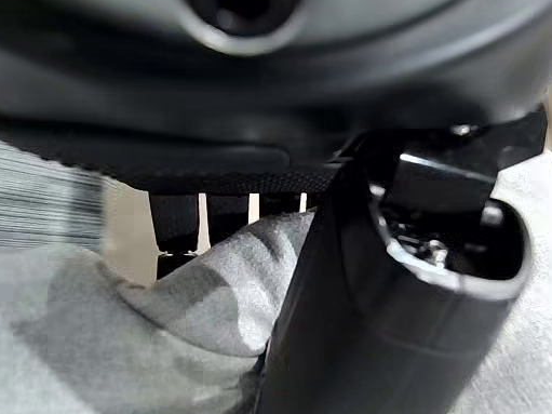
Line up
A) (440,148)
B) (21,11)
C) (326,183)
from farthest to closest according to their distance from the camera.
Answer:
(326,183), (440,148), (21,11)

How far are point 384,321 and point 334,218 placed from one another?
0.079 ft

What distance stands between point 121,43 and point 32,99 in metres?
0.018

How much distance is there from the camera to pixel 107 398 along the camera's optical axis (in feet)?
0.260

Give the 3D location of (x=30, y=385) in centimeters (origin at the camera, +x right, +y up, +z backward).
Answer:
(-6.5, -4.7, -8.2)

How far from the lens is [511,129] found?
67mm

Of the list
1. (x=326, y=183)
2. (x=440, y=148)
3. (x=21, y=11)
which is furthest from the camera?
(x=326, y=183)

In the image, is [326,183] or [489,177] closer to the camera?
[489,177]

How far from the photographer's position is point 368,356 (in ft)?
0.217

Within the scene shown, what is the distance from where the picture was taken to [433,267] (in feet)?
0.205

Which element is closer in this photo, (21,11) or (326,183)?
(21,11)

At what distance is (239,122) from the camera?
0.052 metres

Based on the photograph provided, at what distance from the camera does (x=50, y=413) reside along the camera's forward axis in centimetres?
7.9

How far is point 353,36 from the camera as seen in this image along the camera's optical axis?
0.153 feet

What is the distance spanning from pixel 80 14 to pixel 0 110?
0.022m

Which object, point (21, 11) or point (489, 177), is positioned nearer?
point (21, 11)

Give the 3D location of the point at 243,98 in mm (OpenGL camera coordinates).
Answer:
(-5, 16, -50)

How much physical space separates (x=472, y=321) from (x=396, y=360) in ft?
0.055

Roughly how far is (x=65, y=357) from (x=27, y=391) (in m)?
0.012

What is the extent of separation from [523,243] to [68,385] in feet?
0.360

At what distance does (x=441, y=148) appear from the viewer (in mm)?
64

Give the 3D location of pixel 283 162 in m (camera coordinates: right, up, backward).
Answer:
(0.001, 0.008, -0.064)

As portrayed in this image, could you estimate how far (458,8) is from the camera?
45 mm
